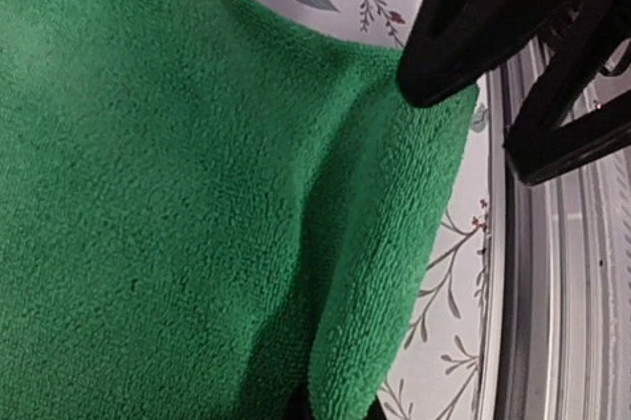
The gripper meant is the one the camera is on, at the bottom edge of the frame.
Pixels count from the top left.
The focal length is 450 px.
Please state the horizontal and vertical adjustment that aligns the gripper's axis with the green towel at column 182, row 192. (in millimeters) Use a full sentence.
The in-plane displacement from the gripper axis to the green towel at column 182, row 192 amounts to 33 millimeters to the left and 44 millimeters up.
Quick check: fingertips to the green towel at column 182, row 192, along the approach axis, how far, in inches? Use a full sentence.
Along the gripper's pointing direction, the green towel at column 182, row 192 lies ahead of the fingertips by 0.8 inches.
